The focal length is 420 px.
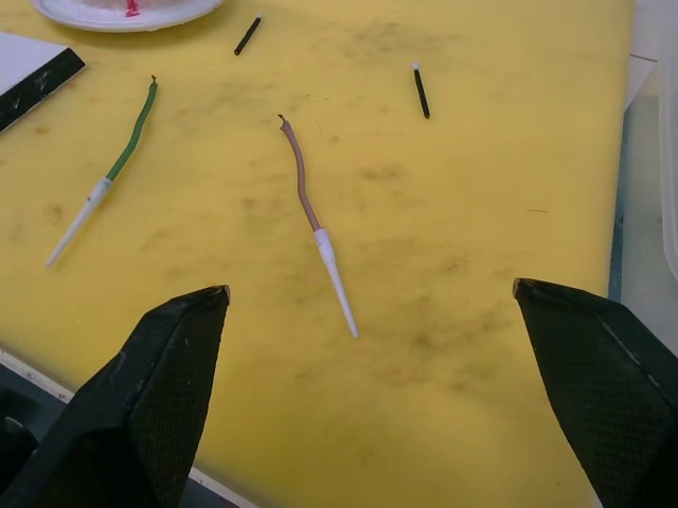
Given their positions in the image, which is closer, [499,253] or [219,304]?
[219,304]

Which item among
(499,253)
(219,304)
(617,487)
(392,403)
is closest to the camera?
(617,487)

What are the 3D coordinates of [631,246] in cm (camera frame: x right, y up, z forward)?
(13.4, 0.3, 18.8)

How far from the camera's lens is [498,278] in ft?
0.532

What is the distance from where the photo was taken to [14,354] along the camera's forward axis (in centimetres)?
13.6

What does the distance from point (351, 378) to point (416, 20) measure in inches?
10.24

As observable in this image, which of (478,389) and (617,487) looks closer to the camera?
(617,487)

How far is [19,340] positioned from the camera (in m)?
0.139

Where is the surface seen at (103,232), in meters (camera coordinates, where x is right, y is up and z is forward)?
(-0.096, 0.008, 0.166)

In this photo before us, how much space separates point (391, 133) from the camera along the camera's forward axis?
0.688ft

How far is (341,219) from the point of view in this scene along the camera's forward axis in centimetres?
17.5

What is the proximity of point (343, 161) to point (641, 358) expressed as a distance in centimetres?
15.2

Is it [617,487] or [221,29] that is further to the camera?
[221,29]

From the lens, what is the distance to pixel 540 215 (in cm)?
18.4

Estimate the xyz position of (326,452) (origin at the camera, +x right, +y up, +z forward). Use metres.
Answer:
(-0.004, -0.059, 0.122)

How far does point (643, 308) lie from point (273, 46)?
0.240 metres

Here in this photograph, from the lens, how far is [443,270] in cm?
16.3

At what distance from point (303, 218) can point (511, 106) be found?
0.143 m

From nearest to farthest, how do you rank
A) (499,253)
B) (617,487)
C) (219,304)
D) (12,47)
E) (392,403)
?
(617,487) → (219,304) → (392,403) → (499,253) → (12,47)

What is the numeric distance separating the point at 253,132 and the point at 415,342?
0.129 metres

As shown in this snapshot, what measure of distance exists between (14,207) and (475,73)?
249 mm

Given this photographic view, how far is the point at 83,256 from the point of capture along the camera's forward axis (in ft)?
0.521

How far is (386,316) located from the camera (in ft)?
0.493
